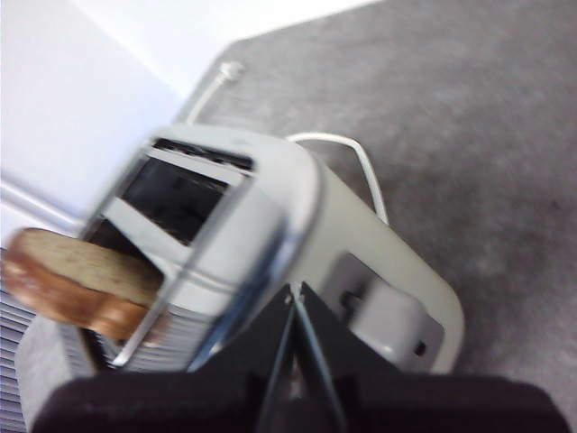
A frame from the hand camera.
Question: Which one is deeper in the image, the bread @ <76, 281> or the toaster @ <271, 244>?
Answer: The bread.

Question: Is pixel <447, 131> further back in the scene than pixel <308, 222>? (yes/no)
Answer: Yes.

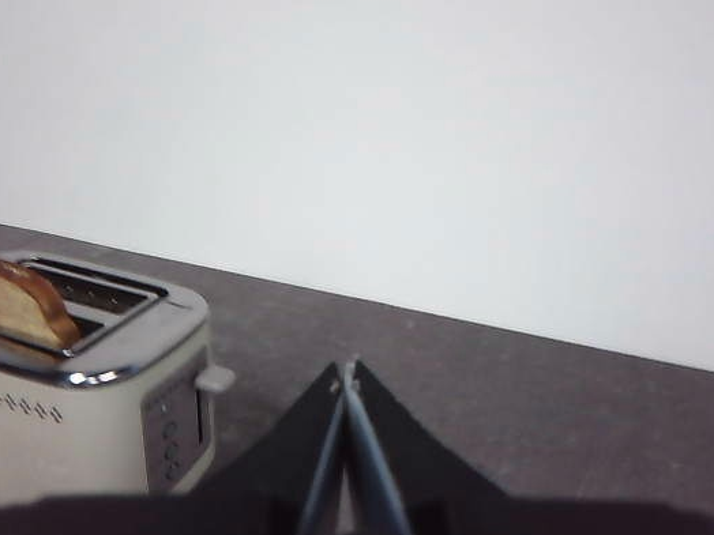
Question: Which one is deeper in the image, pixel <195, 172> or pixel <191, 372>?
Answer: Pixel <195, 172>.

Question: Is the toaster @ <51, 391> further back in the scene than pixel <526, 33>? (yes/no)
Answer: No.

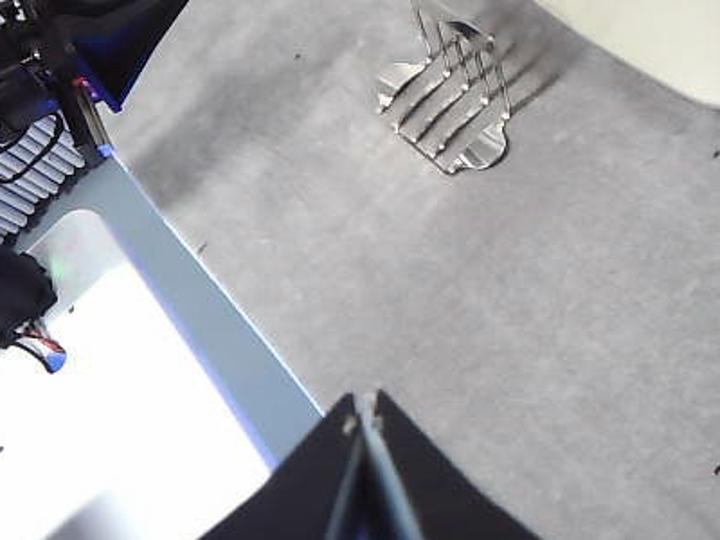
Question: Which one is deeper in the image, pixel <418, 72> or pixel <648, 62>?
Answer: Pixel <418, 72>.

Question: Is pixel <558, 474> further back in the scene than pixel <447, 45>? (yes/no)
Answer: No.

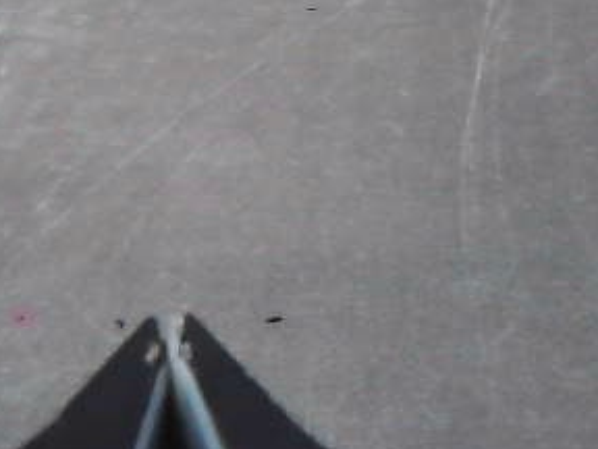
Question: Which one is deeper in the image, pixel <104, 314> or pixel <181, 171>?
Answer: Pixel <181, 171>.

Question: Is pixel <287, 360> further back in the scene than pixel <270, 148>? (yes/no)
Answer: No.

